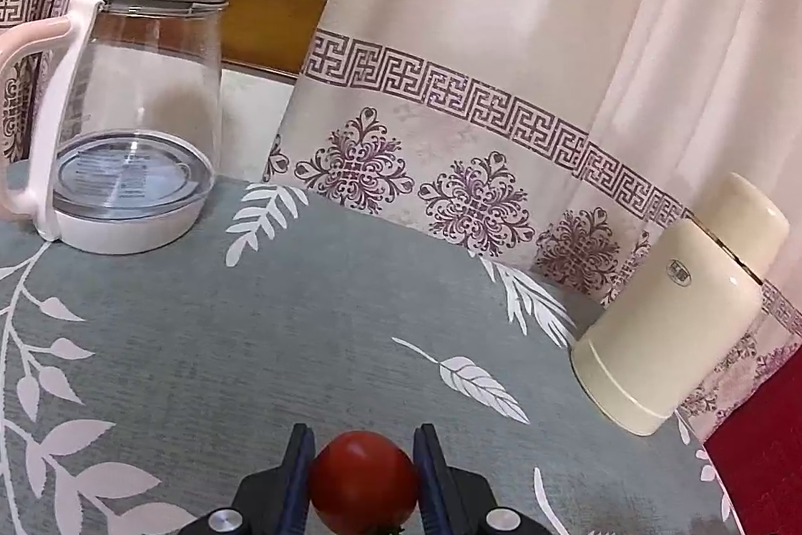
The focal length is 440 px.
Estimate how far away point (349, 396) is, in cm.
25.6
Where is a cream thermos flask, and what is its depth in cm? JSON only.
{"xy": [692, 296], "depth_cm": 28.3}
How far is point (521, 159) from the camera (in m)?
0.450
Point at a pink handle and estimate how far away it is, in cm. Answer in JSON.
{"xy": [49, 28], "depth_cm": 15.6}
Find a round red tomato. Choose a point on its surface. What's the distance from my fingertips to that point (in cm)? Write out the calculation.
Where the fingertips would meet: at (360, 443), depth ≈ 13.1 cm
Round red tomato: at (363, 480), depth ≈ 10.4 cm
Forward = object depth - fingertip depth = 10.4 - 13.1 = -2.7 cm
Right of the fingertips ≈ 0.1 cm
Down from the fingertips ≈ 0.3 cm
Straight-line distance = sqrt(forward^2 + right^2 + down^2) = sqrt((-2.7)^2 + 0.1^2 + 0.3^2) = 2.7 cm
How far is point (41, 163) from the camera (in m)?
0.217
